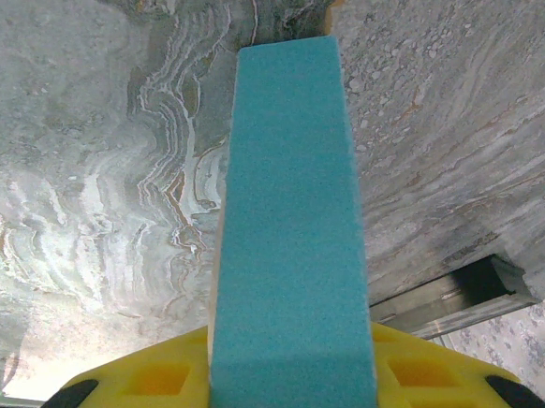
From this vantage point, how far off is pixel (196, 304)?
Close to 0.294 metres.
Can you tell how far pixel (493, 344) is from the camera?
Close to 0.658 metres.
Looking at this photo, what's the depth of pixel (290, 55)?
Estimated at 0.092 metres.
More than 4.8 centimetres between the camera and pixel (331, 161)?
Yes.
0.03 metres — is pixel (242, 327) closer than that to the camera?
No.
